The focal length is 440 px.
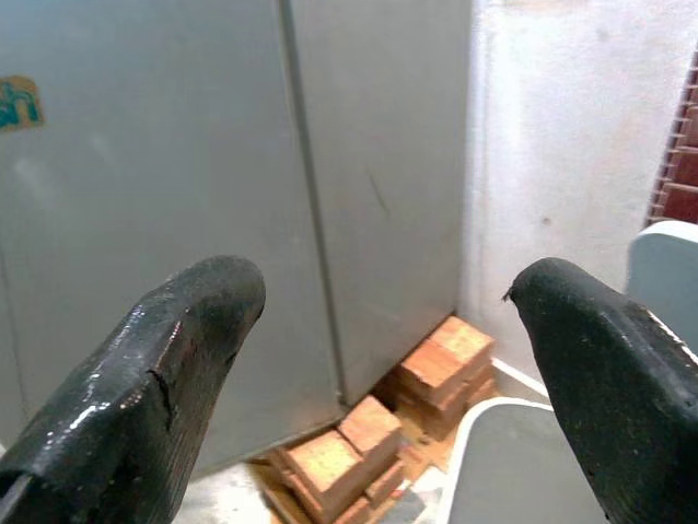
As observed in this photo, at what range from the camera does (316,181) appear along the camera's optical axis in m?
0.562

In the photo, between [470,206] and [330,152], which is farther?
[470,206]

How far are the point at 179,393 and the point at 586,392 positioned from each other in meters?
0.066

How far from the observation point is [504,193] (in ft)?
2.636

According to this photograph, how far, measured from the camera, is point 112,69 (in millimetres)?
407

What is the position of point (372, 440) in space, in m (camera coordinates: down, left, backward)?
(0.304, -0.041, -0.754)

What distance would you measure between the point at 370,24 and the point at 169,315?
1.888 feet

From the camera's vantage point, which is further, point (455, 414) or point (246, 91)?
point (455, 414)

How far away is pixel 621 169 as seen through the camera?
633 mm

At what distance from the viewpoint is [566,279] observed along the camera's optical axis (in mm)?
86

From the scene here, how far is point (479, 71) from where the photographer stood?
734 mm

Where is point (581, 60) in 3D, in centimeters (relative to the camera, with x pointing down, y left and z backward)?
(-28.4, -32.9, -61.5)

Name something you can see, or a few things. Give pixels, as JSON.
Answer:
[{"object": "fridge", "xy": [217, 163]}]

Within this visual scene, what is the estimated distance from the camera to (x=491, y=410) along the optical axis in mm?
511

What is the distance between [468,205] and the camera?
0.874 meters

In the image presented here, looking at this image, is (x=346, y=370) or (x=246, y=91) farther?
(x=346, y=370)

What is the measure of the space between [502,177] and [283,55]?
0.476m

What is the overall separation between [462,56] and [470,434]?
0.584m
